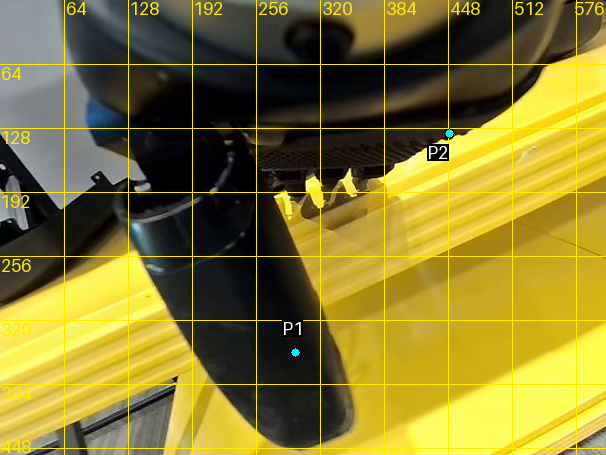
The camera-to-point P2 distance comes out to 0.060 m.
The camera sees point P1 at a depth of 0.064 m.
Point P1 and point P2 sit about 0.058 m from each other.
